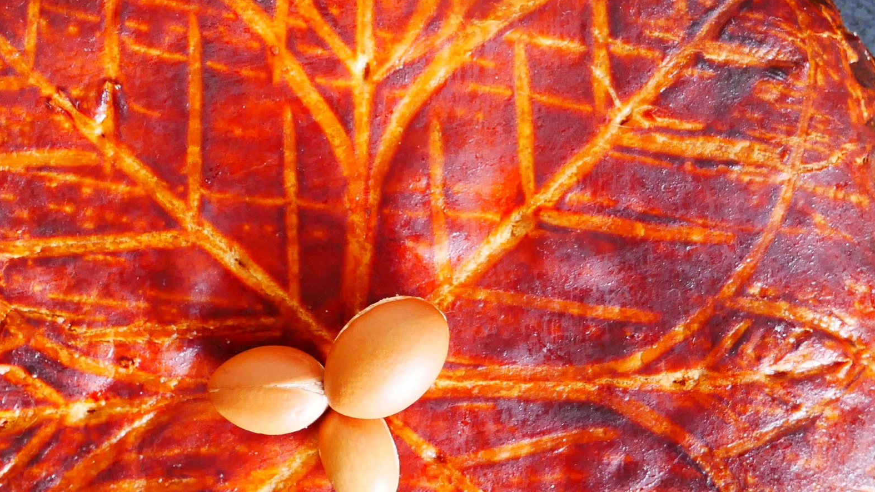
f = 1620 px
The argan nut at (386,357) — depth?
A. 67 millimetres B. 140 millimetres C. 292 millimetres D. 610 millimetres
C
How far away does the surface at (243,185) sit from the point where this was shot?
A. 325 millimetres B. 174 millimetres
A
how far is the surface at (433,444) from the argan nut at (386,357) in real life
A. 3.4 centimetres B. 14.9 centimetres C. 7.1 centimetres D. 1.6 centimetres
A
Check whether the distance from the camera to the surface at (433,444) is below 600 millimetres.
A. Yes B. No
A
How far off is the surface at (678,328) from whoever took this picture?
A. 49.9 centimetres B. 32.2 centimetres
B
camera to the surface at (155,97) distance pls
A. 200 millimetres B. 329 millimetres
B
